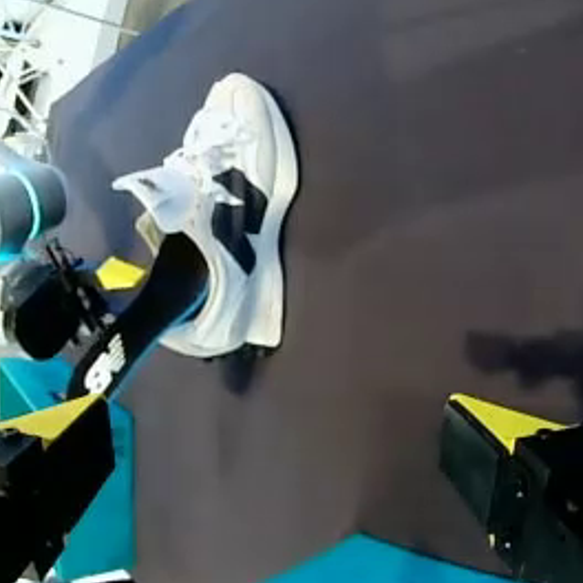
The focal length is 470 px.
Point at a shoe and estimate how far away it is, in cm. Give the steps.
Location: (221, 193)
Edge pixels: (190, 122), (260, 346)
Apparent size = √((260 − 190)² + (346 − 122)²) = 235 px
Actual size ≈ 22.6 cm
Depth = focal length × actual size ÷ apparent size = 470 × 22.6 ÷ 235 = 45.2 cm
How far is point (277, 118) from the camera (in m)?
0.447
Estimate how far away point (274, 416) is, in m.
0.440
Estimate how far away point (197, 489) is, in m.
0.512
